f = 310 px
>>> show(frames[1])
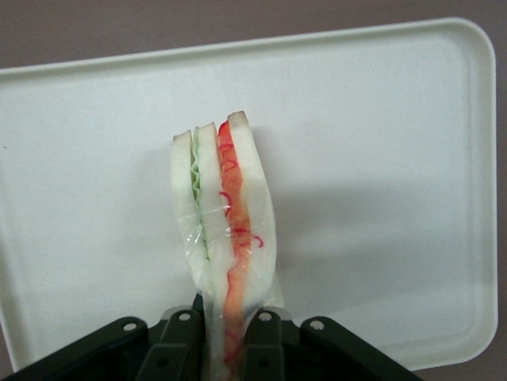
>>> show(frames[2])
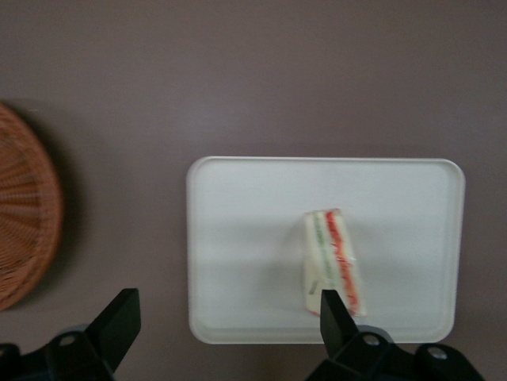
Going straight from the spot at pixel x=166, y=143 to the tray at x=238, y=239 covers 16.5 cm.
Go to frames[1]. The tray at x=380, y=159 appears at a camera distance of 23.8 cm.
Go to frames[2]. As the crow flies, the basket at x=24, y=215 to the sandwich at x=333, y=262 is 41.2 cm.
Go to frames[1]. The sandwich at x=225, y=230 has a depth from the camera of 13.4 cm.
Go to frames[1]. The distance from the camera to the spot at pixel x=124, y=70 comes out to 21.5 cm.
